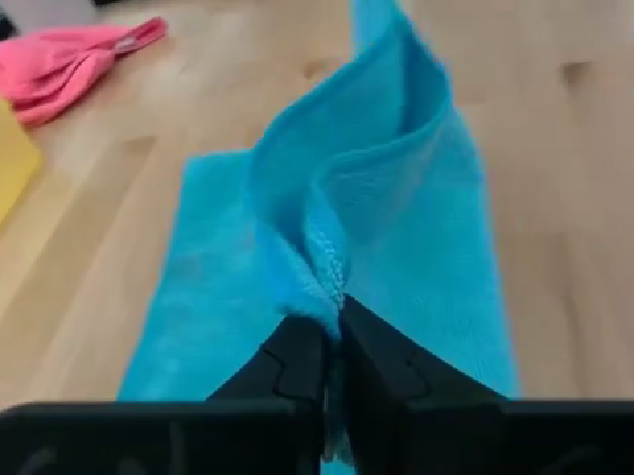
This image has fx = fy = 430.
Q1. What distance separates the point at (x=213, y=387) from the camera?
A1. 0.192 m.

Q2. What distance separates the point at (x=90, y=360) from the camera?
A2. 0.217 m.

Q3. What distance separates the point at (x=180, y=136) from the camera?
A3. 0.324 m.

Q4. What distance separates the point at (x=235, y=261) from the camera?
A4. 0.235 m.

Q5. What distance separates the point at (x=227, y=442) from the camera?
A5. 0.035 m.

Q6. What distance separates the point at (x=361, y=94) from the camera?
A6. 0.142 m.

